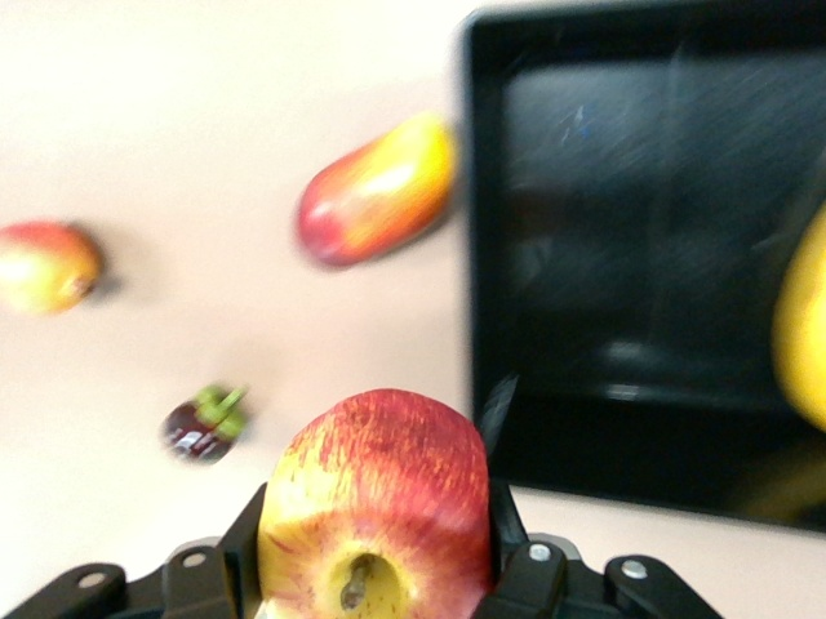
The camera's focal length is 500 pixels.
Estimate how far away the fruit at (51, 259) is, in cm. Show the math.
Actual size: about 7.5 cm
Edges: (51, 222), (51, 314)
Size in pixels = 314 - 222 = 92 px
Depth = focal length * actual size / size in pixels = 500 * 7.5 / 92 = 40.8 cm
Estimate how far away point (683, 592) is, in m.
0.10
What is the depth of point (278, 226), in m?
0.37
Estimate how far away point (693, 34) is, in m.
0.24
